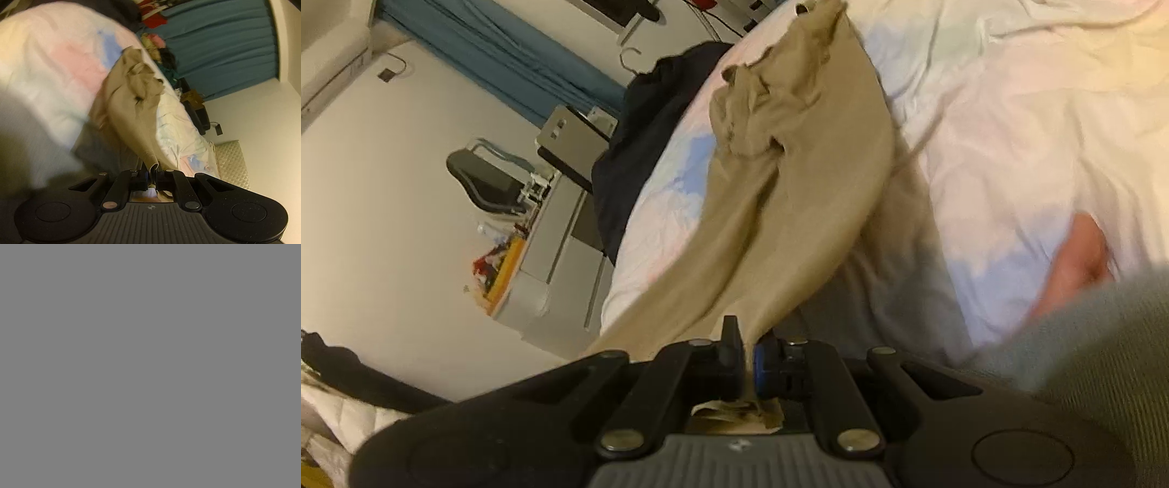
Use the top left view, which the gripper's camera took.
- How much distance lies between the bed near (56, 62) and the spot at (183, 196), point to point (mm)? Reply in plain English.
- Approximately 313 millimetres.
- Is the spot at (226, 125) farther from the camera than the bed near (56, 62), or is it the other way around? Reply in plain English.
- That would be the spot at (226, 125).
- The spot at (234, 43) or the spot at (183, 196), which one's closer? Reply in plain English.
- It's the spot at (183, 196).
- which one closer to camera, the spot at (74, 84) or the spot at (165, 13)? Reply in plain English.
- The spot at (74, 84) is closer to the camera.
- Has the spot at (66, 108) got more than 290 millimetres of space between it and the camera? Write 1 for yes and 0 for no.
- 0
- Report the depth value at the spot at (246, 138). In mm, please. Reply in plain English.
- 1608 millimetres.
